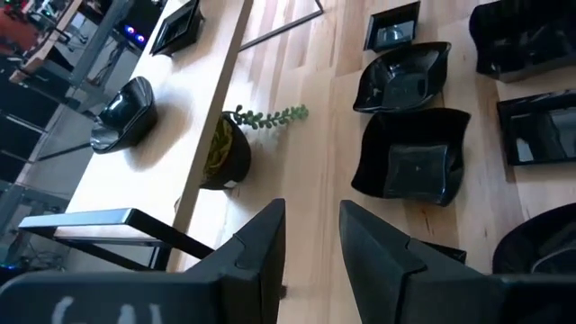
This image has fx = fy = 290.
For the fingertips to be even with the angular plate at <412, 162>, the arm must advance 17 cm.
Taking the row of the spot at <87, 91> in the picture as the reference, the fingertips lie below it.
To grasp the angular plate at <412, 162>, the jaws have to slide right.
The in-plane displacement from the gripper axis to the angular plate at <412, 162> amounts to 11 cm right and 4 cm down.
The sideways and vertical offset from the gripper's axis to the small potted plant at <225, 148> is 9 cm left and 5 cm down.
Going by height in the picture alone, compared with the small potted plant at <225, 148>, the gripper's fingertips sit lower.
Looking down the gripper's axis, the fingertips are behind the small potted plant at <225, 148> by 25 cm.
